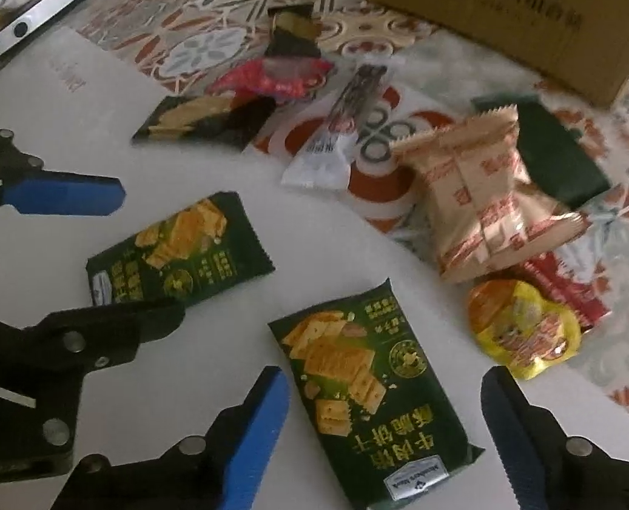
<question>farther from camera: pixel 141,384 or pixel 311,397?</question>
<answer>pixel 141,384</answer>
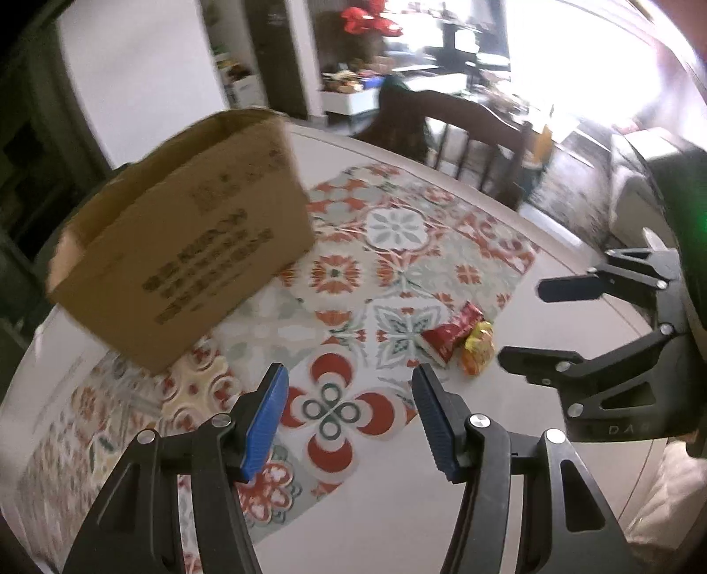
<question>farther from camera: pixel 398,389 or pixel 254,350?</question>
<answer>pixel 254,350</answer>
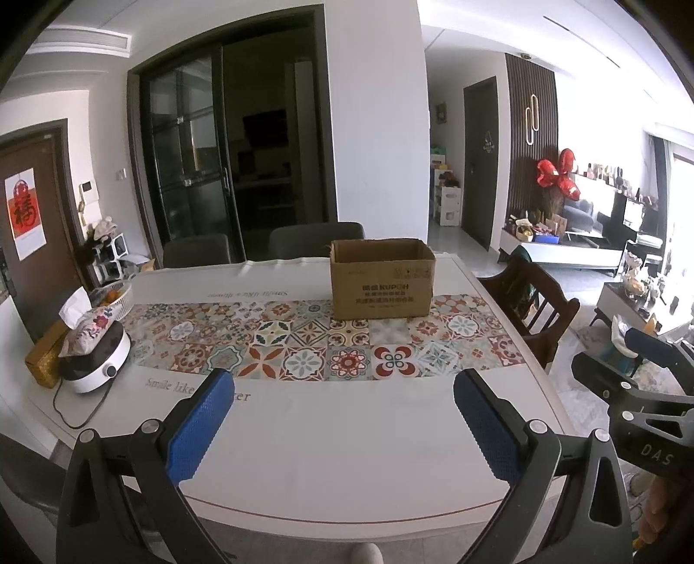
<question>farther from camera: pixel 257,241 or pixel 406,133?</question>
<answer>pixel 257,241</answer>
